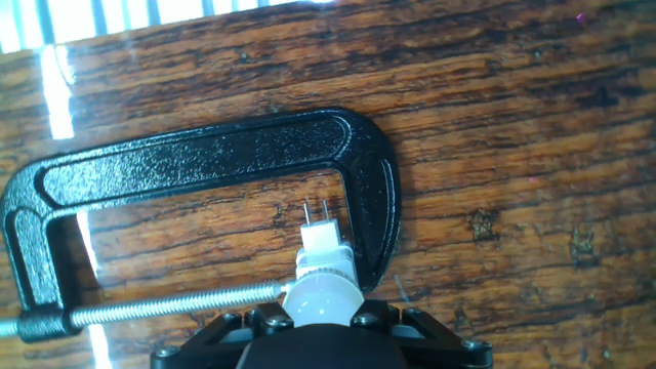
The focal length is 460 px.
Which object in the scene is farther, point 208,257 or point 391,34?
point 208,257

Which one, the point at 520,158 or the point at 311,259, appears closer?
the point at 311,259

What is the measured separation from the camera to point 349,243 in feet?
1.132

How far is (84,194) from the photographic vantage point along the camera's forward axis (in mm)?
341

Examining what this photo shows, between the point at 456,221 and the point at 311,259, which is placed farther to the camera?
the point at 456,221

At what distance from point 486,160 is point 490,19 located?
100 mm

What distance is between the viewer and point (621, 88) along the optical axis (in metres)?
0.334

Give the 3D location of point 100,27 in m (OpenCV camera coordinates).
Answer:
(-0.166, -0.111, 0.336)

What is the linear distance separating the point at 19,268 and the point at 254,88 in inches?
8.66

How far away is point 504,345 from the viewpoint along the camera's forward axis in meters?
0.366

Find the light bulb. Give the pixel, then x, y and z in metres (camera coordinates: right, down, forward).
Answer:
(323, 295), at (-0.004, 0.058, 0.233)

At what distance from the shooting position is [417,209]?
351 millimetres

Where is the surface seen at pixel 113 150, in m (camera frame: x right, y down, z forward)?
(-0.158, -0.022, 0.336)

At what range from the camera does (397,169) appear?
332 millimetres

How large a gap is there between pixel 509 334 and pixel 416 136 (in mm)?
172

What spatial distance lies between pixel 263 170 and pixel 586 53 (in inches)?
9.65

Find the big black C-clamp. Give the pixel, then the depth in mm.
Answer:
[205,154], 335 mm

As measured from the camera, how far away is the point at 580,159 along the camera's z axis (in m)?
0.343

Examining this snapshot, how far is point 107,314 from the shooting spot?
34.6 centimetres

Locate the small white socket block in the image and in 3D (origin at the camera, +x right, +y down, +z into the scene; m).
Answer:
[327, 243], at (-0.003, 0.046, 0.337)
